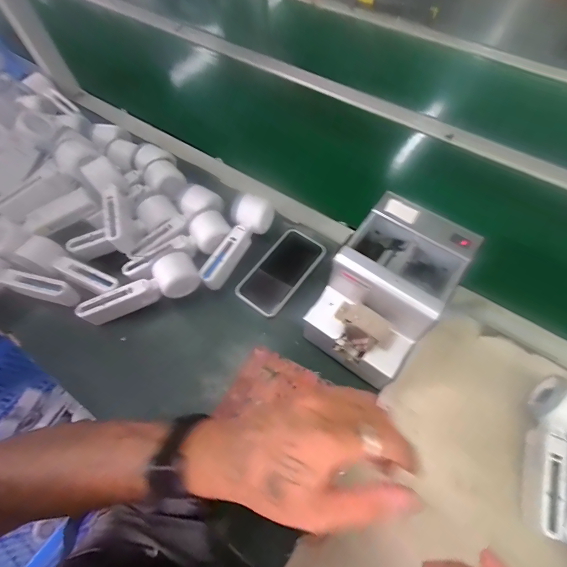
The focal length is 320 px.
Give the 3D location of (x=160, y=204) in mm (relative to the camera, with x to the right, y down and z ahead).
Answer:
(-189, -123, 502)

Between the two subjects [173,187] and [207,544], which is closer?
[207,544]

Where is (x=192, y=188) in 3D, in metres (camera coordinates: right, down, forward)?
(-0.140, -0.148, 0.502)

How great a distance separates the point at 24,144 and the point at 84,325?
294mm

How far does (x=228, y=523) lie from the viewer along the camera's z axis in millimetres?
456

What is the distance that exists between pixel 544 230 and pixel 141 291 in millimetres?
635

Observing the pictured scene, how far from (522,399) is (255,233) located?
426 millimetres

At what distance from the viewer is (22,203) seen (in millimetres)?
484

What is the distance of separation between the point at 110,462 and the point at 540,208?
0.667 metres

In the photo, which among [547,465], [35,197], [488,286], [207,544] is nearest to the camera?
[547,465]

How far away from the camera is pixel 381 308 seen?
1.269ft

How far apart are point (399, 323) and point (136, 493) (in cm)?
30.2

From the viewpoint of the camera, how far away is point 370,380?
42.2 centimetres

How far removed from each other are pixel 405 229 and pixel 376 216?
0.038 m

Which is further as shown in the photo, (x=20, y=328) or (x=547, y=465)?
(x=20, y=328)

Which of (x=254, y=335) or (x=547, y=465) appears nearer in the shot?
(x=547, y=465)

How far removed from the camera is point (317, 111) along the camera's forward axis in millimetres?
999

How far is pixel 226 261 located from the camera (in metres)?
0.472

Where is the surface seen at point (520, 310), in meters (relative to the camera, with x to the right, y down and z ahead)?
(0.406, 0.045, 0.546)

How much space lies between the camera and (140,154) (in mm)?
535

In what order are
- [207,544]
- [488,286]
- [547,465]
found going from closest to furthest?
[547,465] → [207,544] → [488,286]

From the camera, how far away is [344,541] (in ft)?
1.165

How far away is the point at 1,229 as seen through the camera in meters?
0.462
